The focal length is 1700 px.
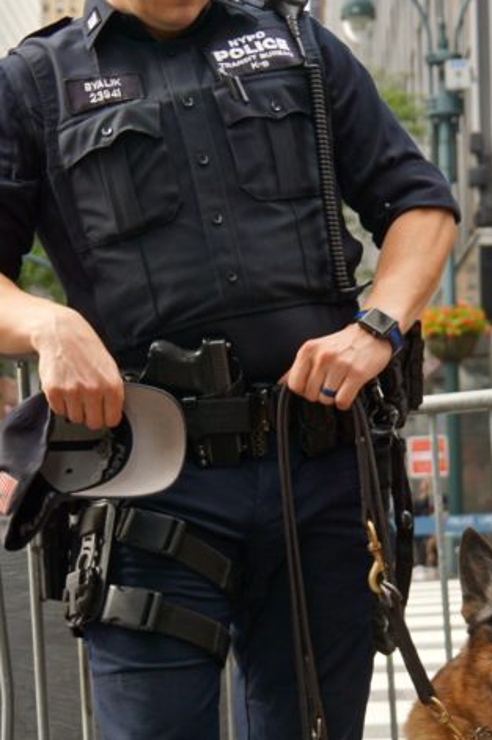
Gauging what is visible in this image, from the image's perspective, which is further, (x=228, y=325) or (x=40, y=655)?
(x=40, y=655)

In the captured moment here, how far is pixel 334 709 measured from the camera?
314 centimetres

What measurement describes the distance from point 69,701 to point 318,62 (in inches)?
71.5

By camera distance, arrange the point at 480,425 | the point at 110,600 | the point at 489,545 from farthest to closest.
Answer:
the point at 480,425 > the point at 489,545 > the point at 110,600

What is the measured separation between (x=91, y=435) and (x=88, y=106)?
0.59 meters

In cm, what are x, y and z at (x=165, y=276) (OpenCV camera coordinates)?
(-14, -17, 305)

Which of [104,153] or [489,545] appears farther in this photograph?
[489,545]

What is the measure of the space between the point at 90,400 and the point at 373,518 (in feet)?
1.90

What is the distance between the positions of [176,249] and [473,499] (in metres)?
4.53

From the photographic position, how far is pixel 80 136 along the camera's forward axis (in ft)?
10.1

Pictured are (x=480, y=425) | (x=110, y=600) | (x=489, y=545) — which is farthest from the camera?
(x=480, y=425)

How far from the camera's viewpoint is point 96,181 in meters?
3.06

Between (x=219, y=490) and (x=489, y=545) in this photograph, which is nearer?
(x=219, y=490)

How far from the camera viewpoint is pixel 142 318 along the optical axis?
306cm

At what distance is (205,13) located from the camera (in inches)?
128

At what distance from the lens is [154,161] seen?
3.06 meters

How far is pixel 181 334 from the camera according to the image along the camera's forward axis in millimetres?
3067

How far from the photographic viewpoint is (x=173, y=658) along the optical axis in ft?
9.67

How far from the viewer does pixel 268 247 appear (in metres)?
3.09

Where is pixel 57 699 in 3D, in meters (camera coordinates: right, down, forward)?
(-0.48, 0.83, 4.28)

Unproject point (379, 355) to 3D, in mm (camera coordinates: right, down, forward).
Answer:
(235, -26, 3010)

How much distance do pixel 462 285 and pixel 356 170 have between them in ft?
108

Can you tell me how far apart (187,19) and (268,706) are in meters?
1.27
